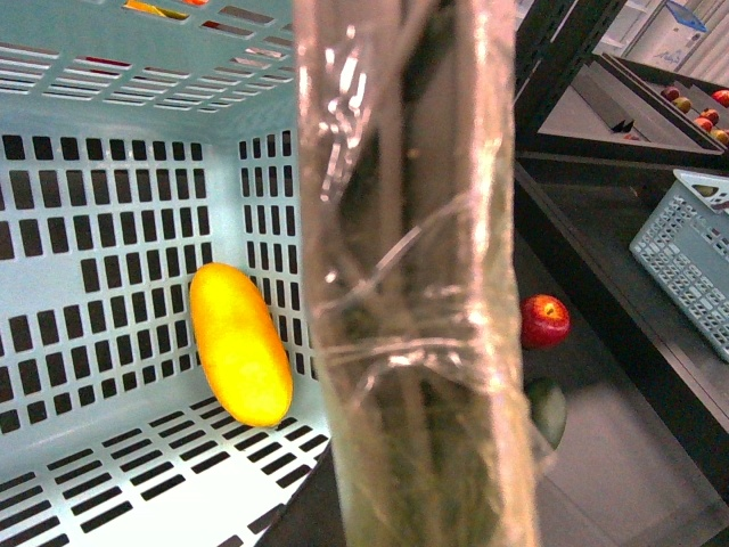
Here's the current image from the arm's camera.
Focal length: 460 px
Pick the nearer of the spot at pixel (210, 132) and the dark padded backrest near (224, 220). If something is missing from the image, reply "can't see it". can't see it
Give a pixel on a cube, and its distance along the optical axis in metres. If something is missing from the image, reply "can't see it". can't see it
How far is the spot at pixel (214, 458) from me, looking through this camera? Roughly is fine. 0.28 metres
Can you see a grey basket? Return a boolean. True
